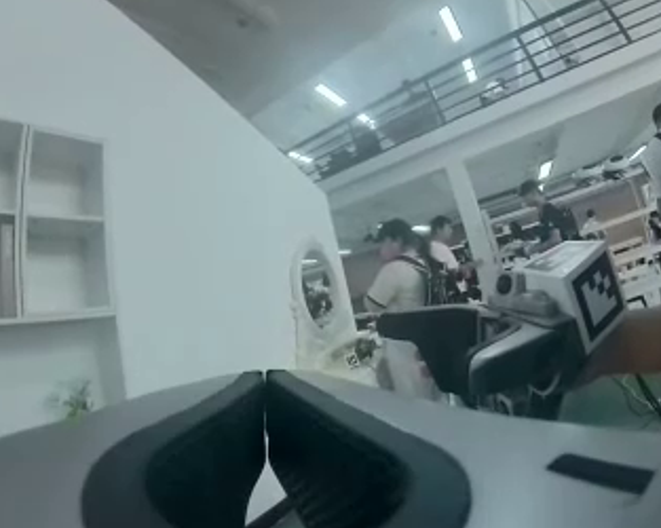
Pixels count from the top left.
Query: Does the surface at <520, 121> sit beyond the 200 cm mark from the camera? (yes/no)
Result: yes
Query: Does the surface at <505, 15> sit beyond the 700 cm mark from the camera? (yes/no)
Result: no
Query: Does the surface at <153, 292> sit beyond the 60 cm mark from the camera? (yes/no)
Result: yes
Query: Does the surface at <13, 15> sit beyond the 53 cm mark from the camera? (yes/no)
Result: yes
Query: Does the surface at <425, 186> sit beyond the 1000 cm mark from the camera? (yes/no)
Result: no
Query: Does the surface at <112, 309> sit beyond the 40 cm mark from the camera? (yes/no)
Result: yes
